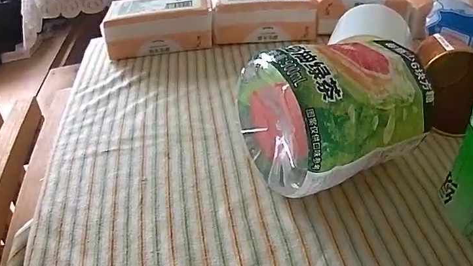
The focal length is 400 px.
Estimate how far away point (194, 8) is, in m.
0.37
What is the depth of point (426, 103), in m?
0.23
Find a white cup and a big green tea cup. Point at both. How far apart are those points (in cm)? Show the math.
White cup: at (368, 25), depth ≈ 28.2 cm
Big green tea cup: at (332, 116), depth ≈ 19.3 cm
Offset in the image plane ≈ 9.5 cm
Depth offset = 28.2 - 19.3 = 8.9 cm
Distance = √(offset in the image plane² + depth offset²) = √(9.5² + 8.9²) = 13.0 cm
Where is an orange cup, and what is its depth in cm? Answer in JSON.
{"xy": [450, 90], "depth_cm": 29.8}
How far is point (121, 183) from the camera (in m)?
0.25
